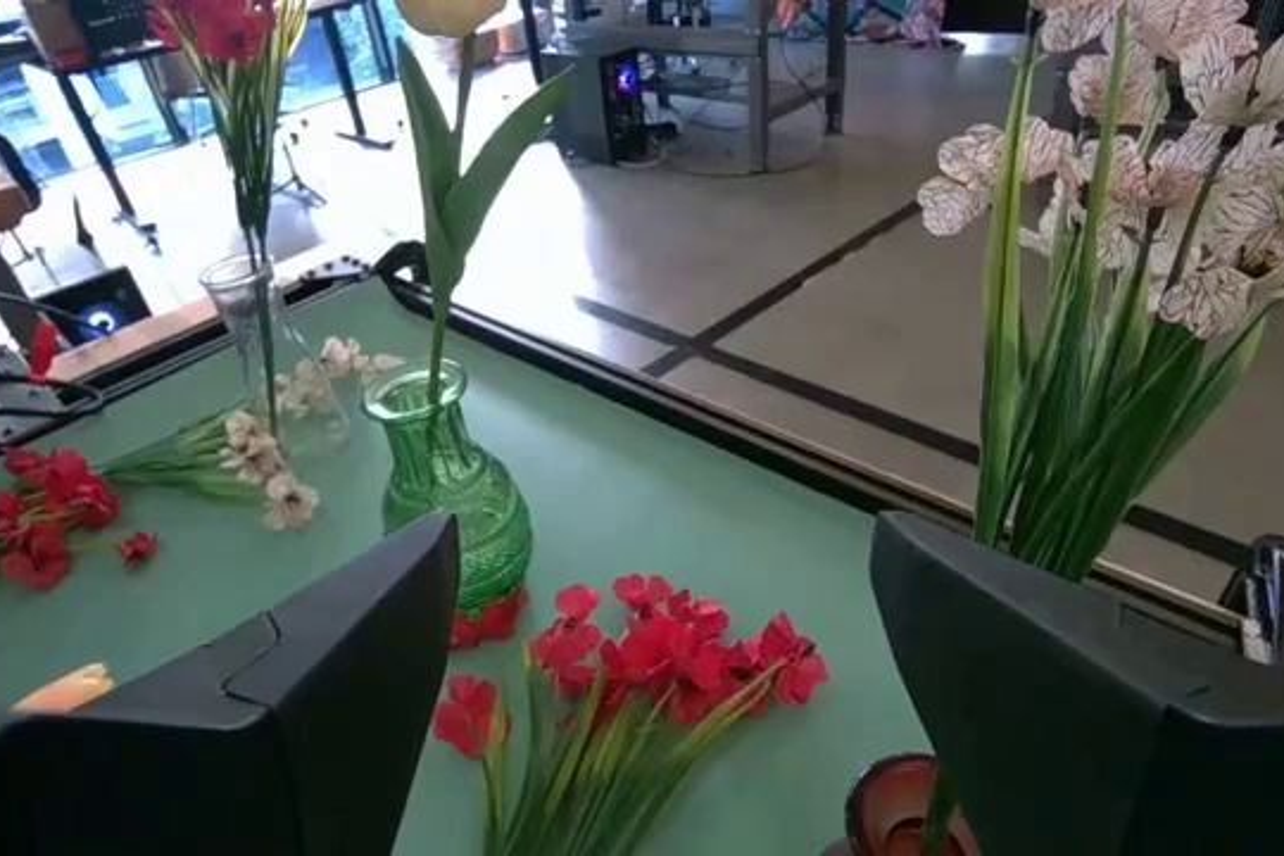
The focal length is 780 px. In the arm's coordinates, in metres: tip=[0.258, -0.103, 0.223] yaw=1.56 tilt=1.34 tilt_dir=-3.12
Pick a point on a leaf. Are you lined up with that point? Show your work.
Leaf: pixel (476, 191)
Spot straight below the gripper: below the picture
Error right in the picture ≈ -0.059 m
Error up in the picture ≈ 0.186 m
Picture right, in the arm's axes = (cos(yaw), sin(yaw)) = (cos(1.56), sin(1.56)) = (0.011, 1.000)
Picture up, in the arm's axes = (-sin(yaw), cos(yaw)) = (-1.000, 0.011)
Move = error right * picture right + error up * picture up = -0.059 * (0.011, 1.000) + 0.186 * (-1.000, 0.011) = (-0.187, -0.057) m
Goal = tip + move = (0.258, -0.103) + (-0.187, -0.057) = (0.071, -0.160) m
Length of the move = sqrt((-0.187)^2 + (-0.057)^2) = 0.195 m
Lined up (within 0.02 m)? 0.195 >= 0.02, so no
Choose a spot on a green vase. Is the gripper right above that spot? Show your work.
Green vase: pixel (450, 476)
Spot straight below the gripper: below the picture
Error right in the picture ≈ -0.108 m
Error up in the picture ≈ 0.208 m
Picture right, in the arm's axes = (cos(yaw), sin(yaw)) = (cos(1.56), sin(1.56)) = (0.011, 1.000)
Picture up, in the arm's axes = (-sin(yaw), cos(yaw)) = (-1.000, 0.011)
Move = error right * picture right + error up * picture up = -0.108 * (0.011, 1.000) + 0.208 * (-1.000, 0.011) = (-0.209, -0.106) m
Goal = tip + move = (0.258, -0.103) + (-0.209, -0.106) = (0.049, -0.209) m
Length of the move = sqrt((-0.209)^2 + (-0.106)^2) = 0.234 m
Lined up (within 0.02 m)? 0.234 >= 0.02, so no
